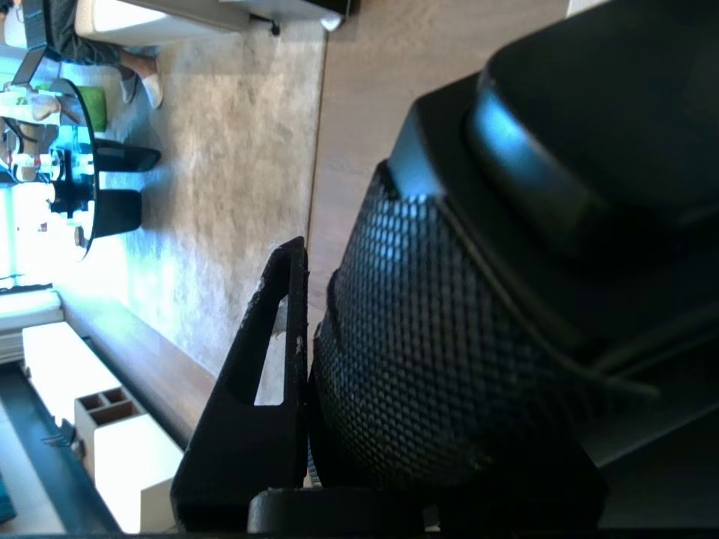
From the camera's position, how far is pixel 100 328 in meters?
3.392

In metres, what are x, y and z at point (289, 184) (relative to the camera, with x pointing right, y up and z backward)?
(-0.274, 0.328, -1.847)

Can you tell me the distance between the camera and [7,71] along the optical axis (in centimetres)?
306.8

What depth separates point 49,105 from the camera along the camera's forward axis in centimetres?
221.0

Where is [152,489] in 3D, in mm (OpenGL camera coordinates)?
(-1020, -1083, -2268)

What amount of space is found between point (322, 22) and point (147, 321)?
199.2 cm

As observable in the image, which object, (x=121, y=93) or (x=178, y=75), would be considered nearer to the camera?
(x=178, y=75)

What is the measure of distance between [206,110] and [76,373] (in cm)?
207.6

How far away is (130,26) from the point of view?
1.754 meters

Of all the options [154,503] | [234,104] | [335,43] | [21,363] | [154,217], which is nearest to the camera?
[335,43]

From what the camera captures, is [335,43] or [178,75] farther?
[178,75]

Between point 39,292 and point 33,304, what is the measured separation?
0.567 ft

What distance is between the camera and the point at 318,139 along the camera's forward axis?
172.5 centimetres

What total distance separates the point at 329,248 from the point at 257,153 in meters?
0.559

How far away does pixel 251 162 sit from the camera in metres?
1.999

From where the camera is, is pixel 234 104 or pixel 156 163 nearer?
pixel 234 104

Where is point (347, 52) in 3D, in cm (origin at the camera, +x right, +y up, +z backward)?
(-4.3, 71.3, -159.5)

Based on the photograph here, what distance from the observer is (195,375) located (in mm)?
2477

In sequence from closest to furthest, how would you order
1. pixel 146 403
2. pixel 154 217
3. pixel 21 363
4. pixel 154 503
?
pixel 154 503, pixel 154 217, pixel 146 403, pixel 21 363

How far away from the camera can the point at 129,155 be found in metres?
2.424

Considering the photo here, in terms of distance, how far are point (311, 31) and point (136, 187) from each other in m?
1.539

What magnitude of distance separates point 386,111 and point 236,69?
0.853 m

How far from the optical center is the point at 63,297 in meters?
3.848
